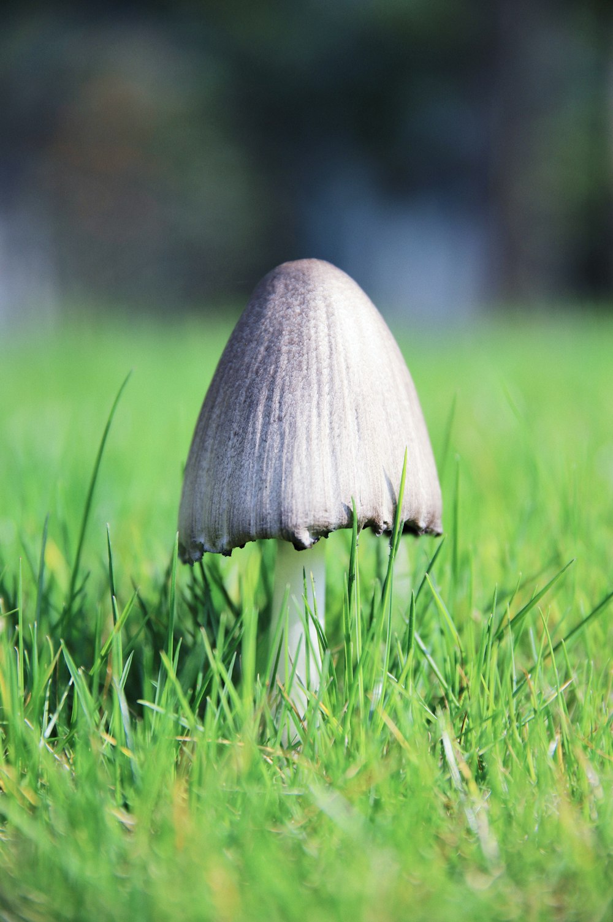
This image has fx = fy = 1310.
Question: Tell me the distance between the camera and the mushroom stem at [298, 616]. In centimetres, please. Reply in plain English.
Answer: Looks like 27.1 cm.

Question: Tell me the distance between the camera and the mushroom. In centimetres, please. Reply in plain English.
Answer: Looks like 25.0 cm.

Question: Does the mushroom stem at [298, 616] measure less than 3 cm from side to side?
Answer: yes

